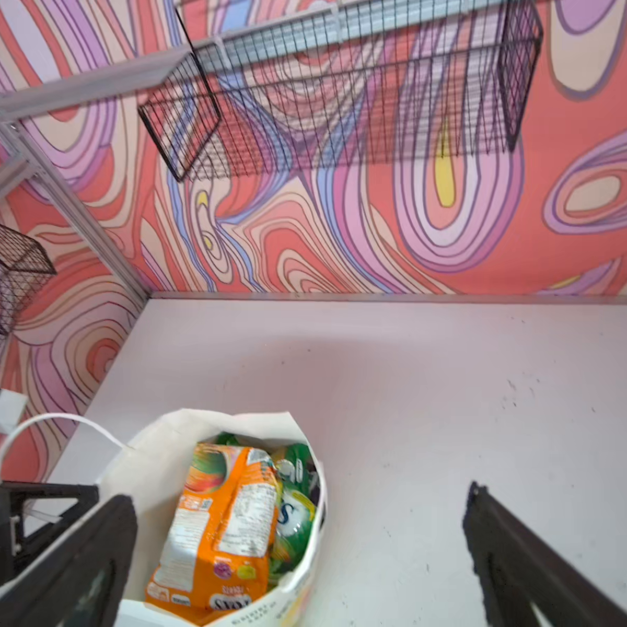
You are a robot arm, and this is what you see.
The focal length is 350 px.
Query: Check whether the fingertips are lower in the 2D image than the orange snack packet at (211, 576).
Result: No.
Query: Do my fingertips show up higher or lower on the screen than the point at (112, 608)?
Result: Higher.
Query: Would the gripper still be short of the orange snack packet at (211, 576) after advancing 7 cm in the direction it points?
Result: Yes.
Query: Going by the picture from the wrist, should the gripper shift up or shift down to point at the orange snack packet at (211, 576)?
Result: Down.
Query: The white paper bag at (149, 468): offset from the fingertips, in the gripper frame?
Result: Left: 15.6 cm / down: 22.9 cm / forward: 21.2 cm.
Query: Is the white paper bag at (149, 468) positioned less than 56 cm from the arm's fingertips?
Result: Yes.
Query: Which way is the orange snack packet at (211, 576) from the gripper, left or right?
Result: Left.
